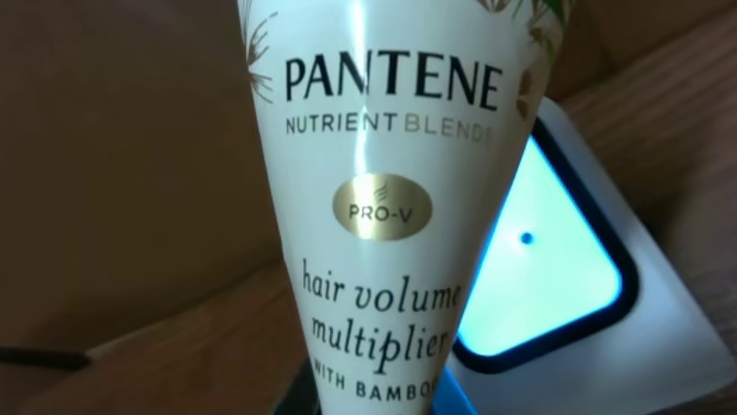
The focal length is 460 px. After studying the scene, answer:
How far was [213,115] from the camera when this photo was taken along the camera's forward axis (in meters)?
0.238

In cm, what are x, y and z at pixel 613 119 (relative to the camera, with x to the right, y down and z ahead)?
(12.7, -4.6, 23.3)

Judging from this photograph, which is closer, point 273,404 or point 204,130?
point 204,130

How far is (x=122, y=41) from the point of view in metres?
0.195

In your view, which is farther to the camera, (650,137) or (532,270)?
(650,137)

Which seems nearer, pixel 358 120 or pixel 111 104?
pixel 358 120

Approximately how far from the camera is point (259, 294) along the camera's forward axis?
38.5 centimetres

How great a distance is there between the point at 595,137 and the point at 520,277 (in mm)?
114

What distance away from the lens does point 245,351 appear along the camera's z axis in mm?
373

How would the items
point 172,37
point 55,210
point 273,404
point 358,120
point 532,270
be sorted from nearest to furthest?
point 358,120 < point 532,270 < point 172,37 < point 55,210 < point 273,404

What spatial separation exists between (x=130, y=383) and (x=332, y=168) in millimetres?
532

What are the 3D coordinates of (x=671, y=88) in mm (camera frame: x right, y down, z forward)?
(149, -58, 219)

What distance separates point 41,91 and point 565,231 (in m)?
0.241

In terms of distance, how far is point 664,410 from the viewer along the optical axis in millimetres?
179

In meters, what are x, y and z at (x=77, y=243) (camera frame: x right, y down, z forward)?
(-0.217, 0.027, 0.339)

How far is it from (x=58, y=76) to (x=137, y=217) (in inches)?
4.97

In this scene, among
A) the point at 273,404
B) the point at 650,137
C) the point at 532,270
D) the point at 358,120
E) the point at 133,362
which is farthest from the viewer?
the point at 133,362

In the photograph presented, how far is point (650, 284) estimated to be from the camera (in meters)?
0.142

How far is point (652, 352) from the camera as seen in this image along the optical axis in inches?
5.65

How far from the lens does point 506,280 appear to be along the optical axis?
0.548ft

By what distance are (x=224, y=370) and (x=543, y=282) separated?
1.016 feet

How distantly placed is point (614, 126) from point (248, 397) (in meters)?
0.313

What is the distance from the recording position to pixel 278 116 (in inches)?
2.25
